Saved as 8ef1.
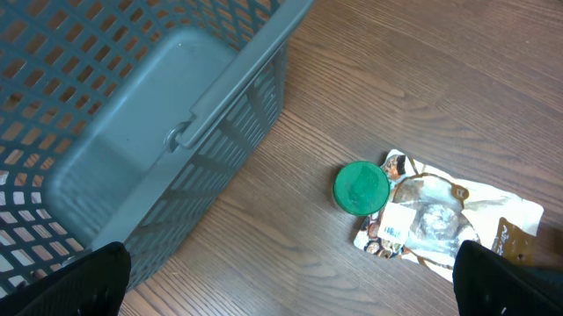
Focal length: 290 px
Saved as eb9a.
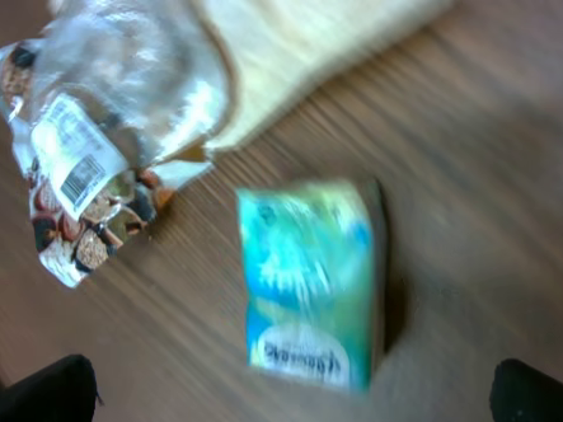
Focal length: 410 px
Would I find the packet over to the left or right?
Left

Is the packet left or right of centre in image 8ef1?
Right

